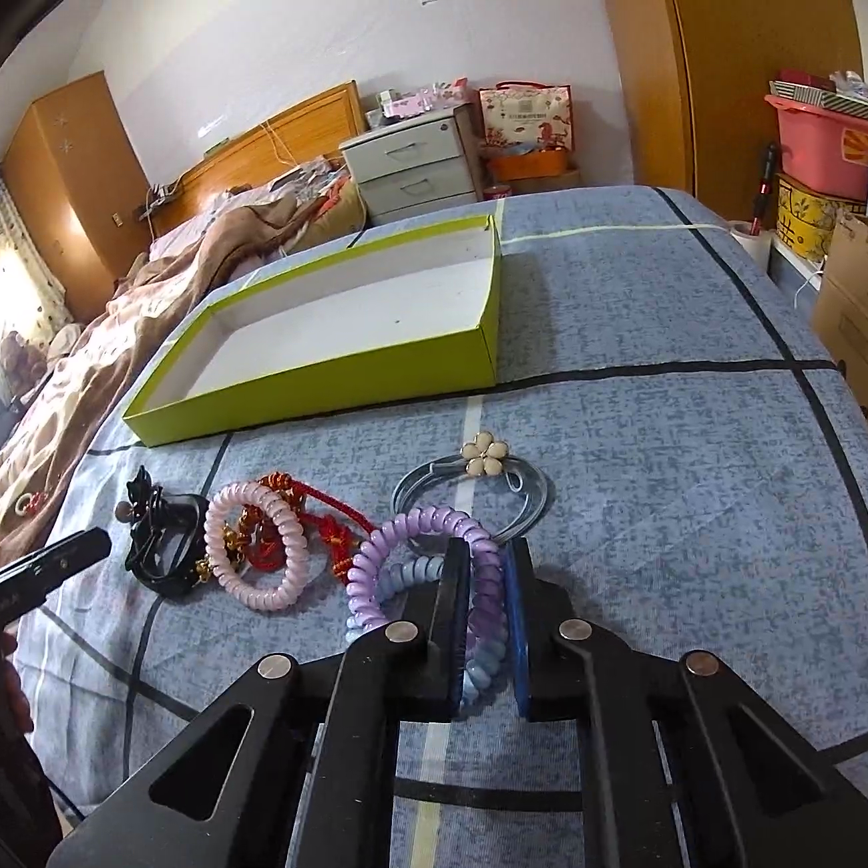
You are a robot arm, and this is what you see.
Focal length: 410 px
The matt cardboard tray at pixel 394,318 to the flower at pixel 483,453, how far? (Unit: centimeters) Just the number. Answer: 14.0
Quick check: width of the flower? (Unit: centimeters) Just the number. Answer: 1.7
Do you think the flower or the matt cardboard tray at pixel 394,318 is closer to the camera? Answer: flower
